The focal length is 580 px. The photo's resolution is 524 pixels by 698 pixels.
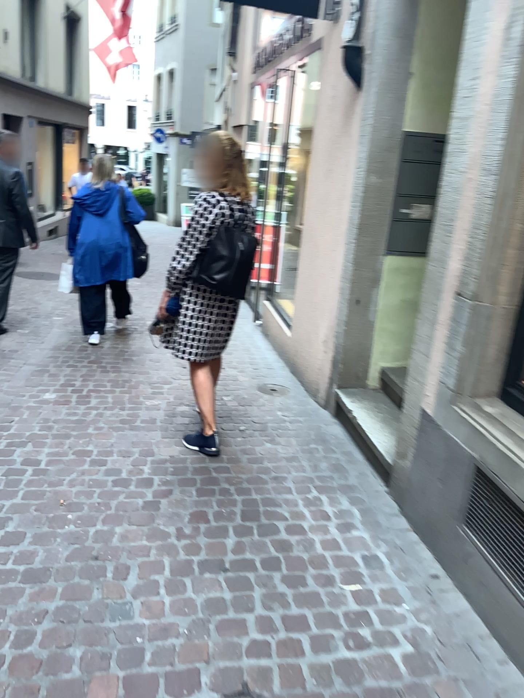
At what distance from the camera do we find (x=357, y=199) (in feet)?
10.7

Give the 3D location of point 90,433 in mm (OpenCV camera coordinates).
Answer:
(-952, 514, 3244)

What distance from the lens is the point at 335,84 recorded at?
3865 mm

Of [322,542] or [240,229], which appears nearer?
[322,542]

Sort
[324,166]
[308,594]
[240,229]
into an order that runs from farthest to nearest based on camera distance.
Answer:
[324,166] → [240,229] → [308,594]

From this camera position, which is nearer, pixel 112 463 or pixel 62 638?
pixel 62 638

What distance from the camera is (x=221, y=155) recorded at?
2.88 m

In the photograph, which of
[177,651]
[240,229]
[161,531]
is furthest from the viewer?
[240,229]

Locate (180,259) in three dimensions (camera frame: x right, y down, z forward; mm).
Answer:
(-400, -407, 2879)

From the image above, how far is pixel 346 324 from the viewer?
3516 millimetres

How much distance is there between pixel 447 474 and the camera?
2211mm

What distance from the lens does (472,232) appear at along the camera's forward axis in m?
2.07

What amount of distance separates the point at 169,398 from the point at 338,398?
1148 mm

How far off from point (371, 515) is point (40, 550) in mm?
1374

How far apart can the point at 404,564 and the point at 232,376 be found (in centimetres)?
242

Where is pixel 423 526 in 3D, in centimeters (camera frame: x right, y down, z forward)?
(67, 76, 240)

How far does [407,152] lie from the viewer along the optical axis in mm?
3234

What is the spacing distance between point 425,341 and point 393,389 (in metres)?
1.07

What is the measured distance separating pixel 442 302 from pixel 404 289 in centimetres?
122

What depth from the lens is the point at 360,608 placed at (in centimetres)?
198

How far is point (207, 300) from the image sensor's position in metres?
2.92

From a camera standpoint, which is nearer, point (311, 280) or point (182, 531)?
point (182, 531)

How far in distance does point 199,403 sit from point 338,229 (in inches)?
59.7
